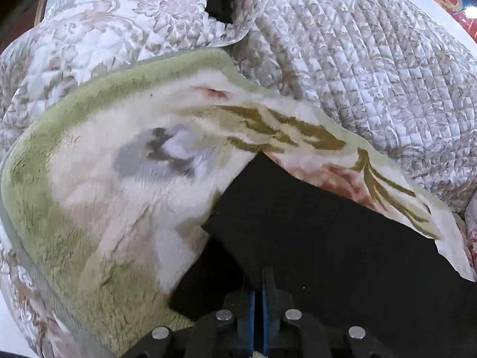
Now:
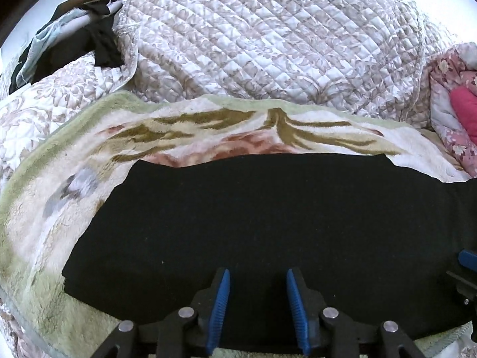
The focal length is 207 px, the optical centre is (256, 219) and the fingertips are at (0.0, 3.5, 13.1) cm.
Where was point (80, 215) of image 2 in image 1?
[194, 205]
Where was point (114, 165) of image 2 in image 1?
[232, 150]
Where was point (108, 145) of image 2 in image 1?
[219, 115]
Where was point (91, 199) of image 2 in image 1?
[206, 186]
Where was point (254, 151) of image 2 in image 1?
[355, 197]
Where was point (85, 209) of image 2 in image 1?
[200, 198]
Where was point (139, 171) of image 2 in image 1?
[272, 174]
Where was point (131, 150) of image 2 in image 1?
[245, 135]
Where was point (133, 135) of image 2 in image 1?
[246, 117]
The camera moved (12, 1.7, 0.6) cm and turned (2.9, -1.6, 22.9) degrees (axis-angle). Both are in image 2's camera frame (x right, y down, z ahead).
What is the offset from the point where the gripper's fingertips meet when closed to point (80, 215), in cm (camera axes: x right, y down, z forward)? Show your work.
Same point in image 1: (194, 205)
Lens distortion: too large to triangulate
Depth by eye ≈ 13.7 cm
Right of the camera ≈ -16.1 cm
Down from the camera ≈ -0.4 cm
Offset = (right, down, depth) − fingertips = (-16.1, -0.4, 13.7) − (0.0, 3.5, 13.1) = (-16.1, -3.9, 0.6) cm
Would the fingertips close on that exact spot? no
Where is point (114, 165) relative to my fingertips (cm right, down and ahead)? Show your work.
Same point in image 1: (232, 150)
Lens distortion: too large to triangulate
Depth by eye ≈ 18.9 cm
Right of the camera ≈ -16.2 cm
Down from the camera ≈ -6.2 cm
Offset = (right, down, depth) − fingertips = (-16.2, -6.2, 18.9) − (0.0, 3.5, 13.1) = (-16.2, -9.7, 5.8) cm
Would the fingertips close on that exact spot? no
